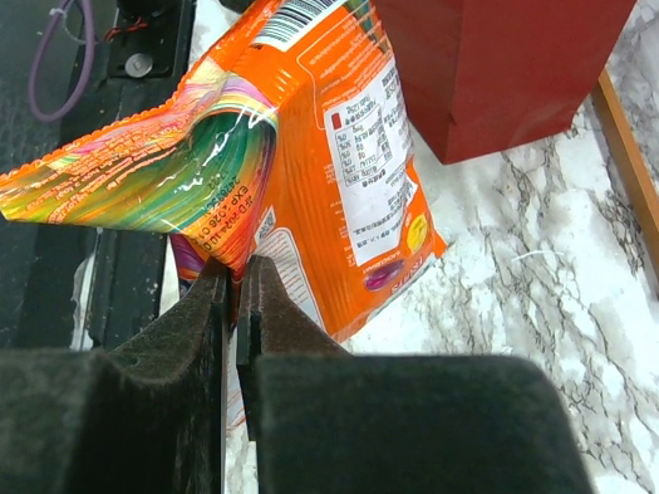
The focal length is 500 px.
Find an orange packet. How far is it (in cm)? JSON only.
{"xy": [276, 155], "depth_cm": 12.7}
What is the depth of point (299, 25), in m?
0.132
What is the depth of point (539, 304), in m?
0.376
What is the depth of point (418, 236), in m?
0.180
